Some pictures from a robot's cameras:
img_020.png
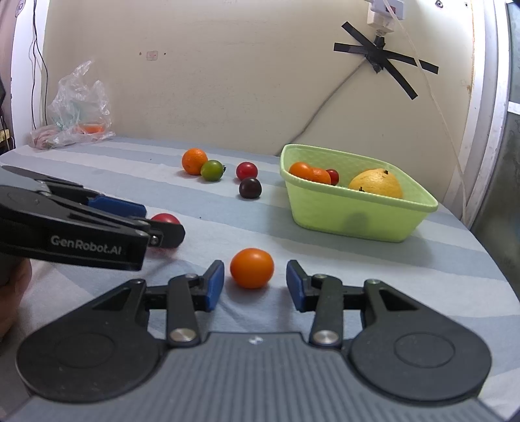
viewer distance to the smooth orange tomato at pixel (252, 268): 14.9 cm.
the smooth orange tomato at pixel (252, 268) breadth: 2.9 cm.
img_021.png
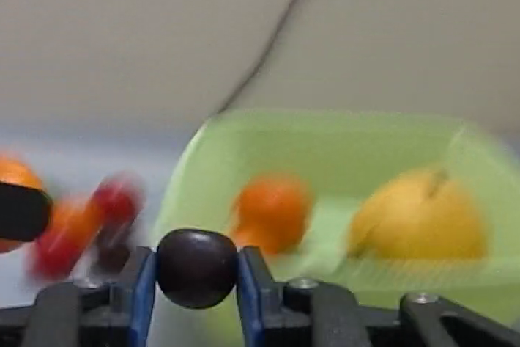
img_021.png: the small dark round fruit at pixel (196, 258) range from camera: 13.5 cm.
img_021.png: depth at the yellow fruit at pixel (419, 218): 21.2 cm.
